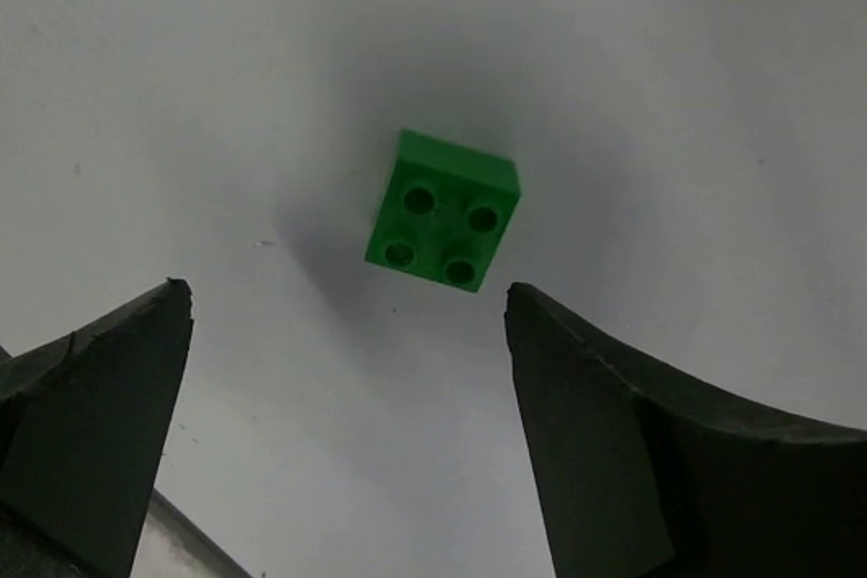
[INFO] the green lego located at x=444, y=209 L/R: Right.
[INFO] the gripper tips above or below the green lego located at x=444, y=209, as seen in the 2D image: Below.
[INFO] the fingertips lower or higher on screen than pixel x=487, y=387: Higher.
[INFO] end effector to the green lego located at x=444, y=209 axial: 2.3 cm.
